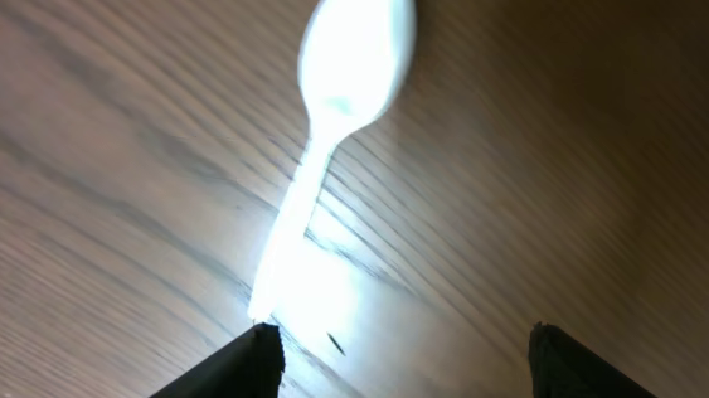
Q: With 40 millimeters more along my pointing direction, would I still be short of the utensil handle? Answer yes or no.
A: yes
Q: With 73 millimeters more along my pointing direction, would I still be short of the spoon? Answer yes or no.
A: yes
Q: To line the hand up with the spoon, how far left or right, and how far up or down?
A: 17 millimeters left, 56 millimeters up
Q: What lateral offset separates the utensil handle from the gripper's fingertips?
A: 56 millimeters left
